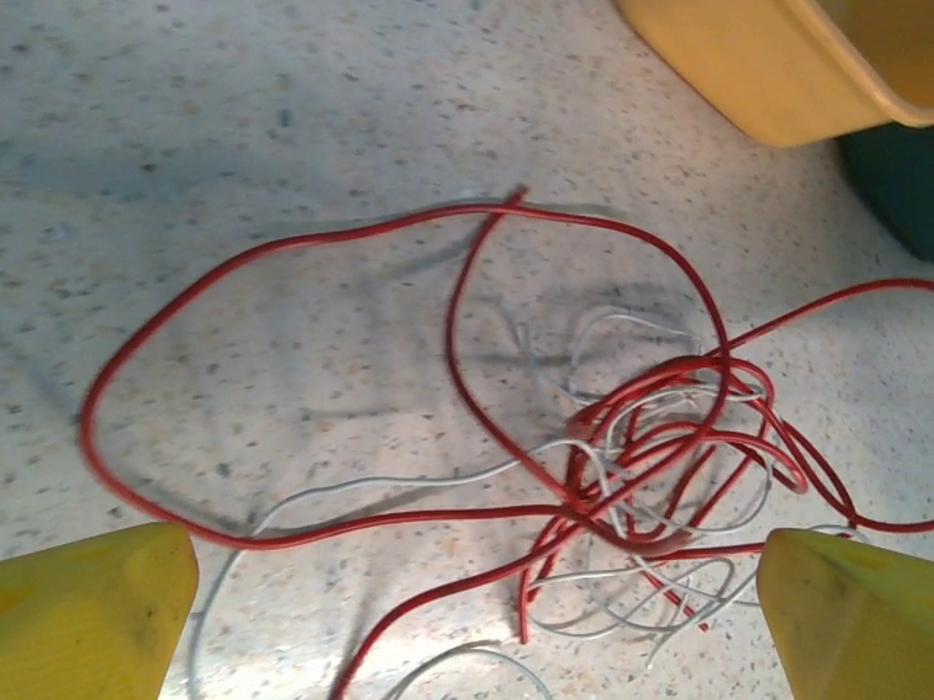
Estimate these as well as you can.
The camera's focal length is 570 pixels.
Operator: If the camera panned left, would the yellow bin at (799, 72)'s distance from the centre of the view grow?
Robot: yes
Operator: To slide the yellow bin at (799, 72) toward the centre of the photo, which side of it should I push, right or left?
Robot: right
